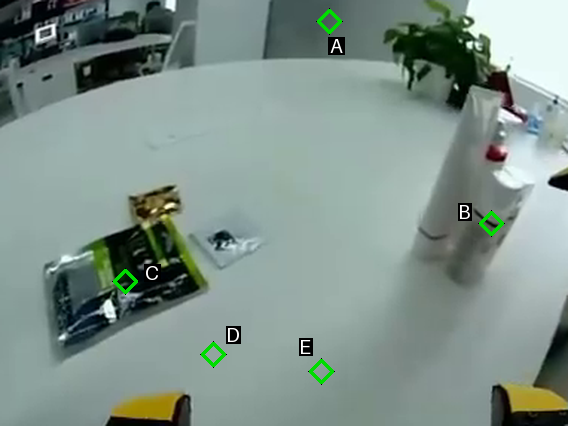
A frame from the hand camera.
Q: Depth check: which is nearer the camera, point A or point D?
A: point D
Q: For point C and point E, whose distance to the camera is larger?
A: point C
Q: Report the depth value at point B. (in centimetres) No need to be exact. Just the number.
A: 24
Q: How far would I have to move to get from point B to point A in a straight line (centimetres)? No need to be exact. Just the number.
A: 322
